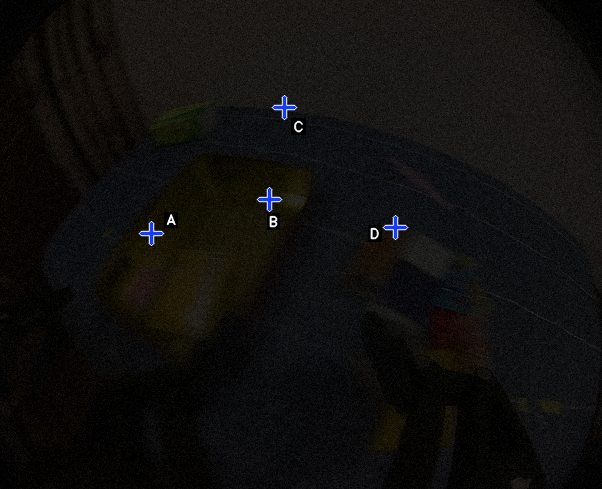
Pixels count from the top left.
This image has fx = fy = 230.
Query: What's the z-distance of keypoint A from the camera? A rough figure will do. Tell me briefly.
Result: Depth: 25 cm.
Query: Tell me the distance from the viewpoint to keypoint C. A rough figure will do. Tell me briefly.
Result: Around 46 cm.
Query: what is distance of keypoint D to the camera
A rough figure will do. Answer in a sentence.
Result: It's roughly 24 cm from the lens.
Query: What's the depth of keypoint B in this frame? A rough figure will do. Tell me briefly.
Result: 29 cm from the camera.
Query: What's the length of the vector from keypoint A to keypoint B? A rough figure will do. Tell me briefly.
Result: Estimated: 16 cm.
